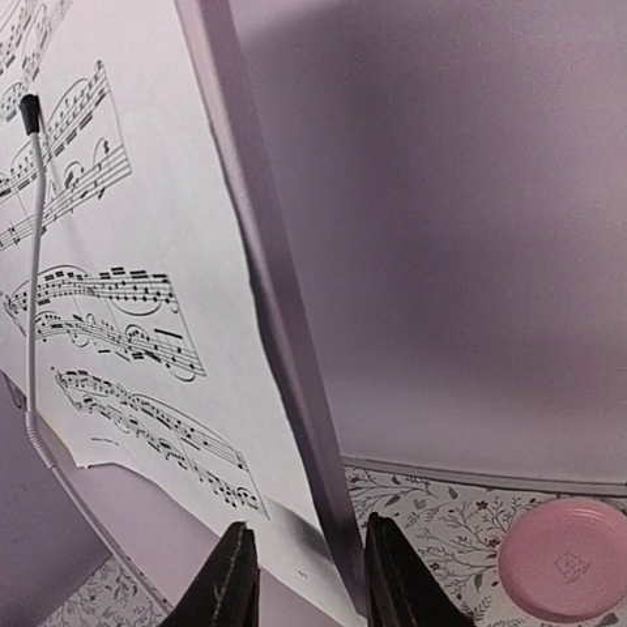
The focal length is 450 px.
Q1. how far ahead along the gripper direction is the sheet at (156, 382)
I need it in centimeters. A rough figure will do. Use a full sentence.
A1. Only counting the approach direction, the sheet is forward of the fingertip plane by 3 cm.

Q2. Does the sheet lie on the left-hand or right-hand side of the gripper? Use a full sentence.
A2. To bring the tool in line with the sheet, nudge it left.

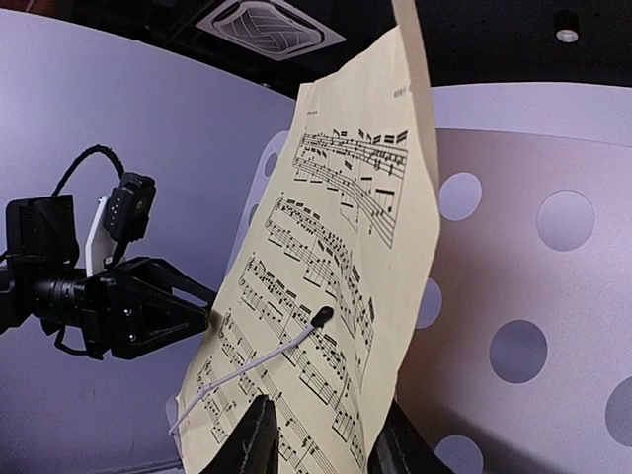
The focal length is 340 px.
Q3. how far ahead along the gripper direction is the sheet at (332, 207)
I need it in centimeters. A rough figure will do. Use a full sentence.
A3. Only counting the approach direction, the sheet is forward of the fingertip plane by 10 cm.

